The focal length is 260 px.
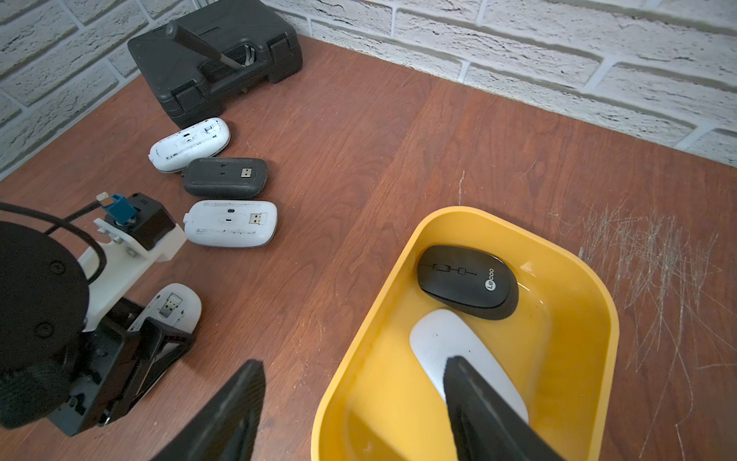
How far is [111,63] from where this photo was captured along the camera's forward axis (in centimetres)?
52.2

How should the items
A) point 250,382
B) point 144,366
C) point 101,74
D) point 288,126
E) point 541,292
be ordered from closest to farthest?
point 250,382
point 144,366
point 541,292
point 288,126
point 101,74

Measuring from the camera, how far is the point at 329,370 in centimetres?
25.1

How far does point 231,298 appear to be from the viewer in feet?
0.949

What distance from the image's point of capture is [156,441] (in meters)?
0.235

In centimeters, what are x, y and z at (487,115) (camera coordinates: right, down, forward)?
(20.0, -15.6, 39.2)

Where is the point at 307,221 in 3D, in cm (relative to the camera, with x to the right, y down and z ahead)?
(-6.1, -0.5, 32.6)

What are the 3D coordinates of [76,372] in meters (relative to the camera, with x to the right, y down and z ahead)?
(-0.194, 0.095, 0.179)

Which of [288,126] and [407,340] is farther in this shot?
[288,126]

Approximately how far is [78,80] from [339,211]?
0.584 metres

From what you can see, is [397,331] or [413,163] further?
[413,163]

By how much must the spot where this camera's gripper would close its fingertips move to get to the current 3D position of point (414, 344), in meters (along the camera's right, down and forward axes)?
(0.053, 0.050, 0.142)

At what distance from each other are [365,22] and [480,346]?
49.5cm

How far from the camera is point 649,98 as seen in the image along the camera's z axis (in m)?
0.342

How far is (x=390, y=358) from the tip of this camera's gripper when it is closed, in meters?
0.174

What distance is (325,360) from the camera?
0.255 meters

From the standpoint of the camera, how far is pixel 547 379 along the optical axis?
0.227 m

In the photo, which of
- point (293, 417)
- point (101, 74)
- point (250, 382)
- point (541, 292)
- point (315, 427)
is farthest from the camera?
point (101, 74)

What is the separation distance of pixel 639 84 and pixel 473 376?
47.2 cm

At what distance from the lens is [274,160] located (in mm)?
374

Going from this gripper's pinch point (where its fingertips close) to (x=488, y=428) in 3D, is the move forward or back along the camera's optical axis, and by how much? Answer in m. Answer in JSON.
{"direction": "back", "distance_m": 0.022}

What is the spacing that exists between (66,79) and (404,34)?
62.4 centimetres

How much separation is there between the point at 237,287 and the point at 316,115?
0.871ft

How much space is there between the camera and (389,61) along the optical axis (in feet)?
1.501

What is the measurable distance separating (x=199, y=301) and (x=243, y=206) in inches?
4.27

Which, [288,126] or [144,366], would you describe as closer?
[144,366]

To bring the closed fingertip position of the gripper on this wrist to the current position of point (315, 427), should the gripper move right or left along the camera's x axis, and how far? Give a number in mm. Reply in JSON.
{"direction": "left", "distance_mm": 28}
